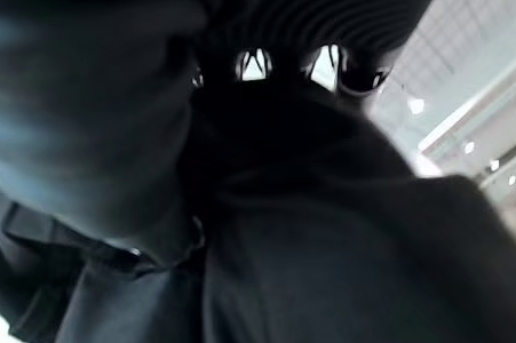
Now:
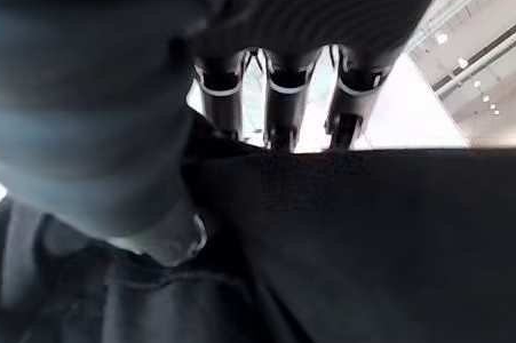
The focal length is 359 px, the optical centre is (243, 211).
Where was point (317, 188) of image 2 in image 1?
moved
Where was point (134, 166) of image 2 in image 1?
on the gripper
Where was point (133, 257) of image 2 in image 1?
on the gripper
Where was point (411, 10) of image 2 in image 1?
on the gripper
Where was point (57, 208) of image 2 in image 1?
on the gripper
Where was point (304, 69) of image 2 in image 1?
on the gripper
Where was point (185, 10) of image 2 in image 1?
on the gripper
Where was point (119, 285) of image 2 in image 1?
on the gripper
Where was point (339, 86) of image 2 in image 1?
on the gripper
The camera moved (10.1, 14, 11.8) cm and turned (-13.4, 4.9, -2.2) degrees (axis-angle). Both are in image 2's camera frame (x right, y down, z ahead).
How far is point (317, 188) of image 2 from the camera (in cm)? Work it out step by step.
Same point in image 1: it moved, so can't triangulate
Depth by eye ≈ 8.9 cm
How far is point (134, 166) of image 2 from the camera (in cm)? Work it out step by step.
Same point in image 1: it moves with the camera, so can't triangulate
Depth by eye ≈ 6.7 cm
